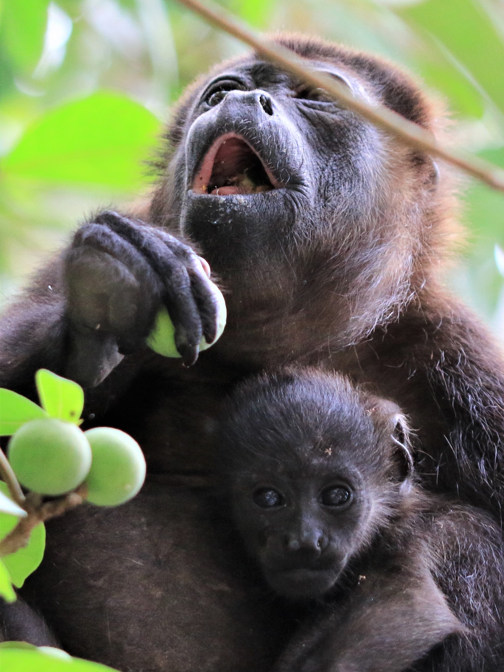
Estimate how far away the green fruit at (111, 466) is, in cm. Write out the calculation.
Opposite edges: (113, 428), (113, 506)
Real span ≈ 2.5 cm
Span in the image = 506 - 428 = 78 px
Focal length ≈ 7960 px
Depth = focal length · real span / span in the image = 7960 · 2.5 / 78 = 255.1 cm
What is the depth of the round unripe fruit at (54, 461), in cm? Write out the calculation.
Opposite edges: (7, 455), (91, 455)
Real span ≈ 2.6 cm
Span in the image = 91 - 7 = 84 px
Depth = focal length · real span / span in the image = 7960 · 2.6 / 84 = 246.4 cm
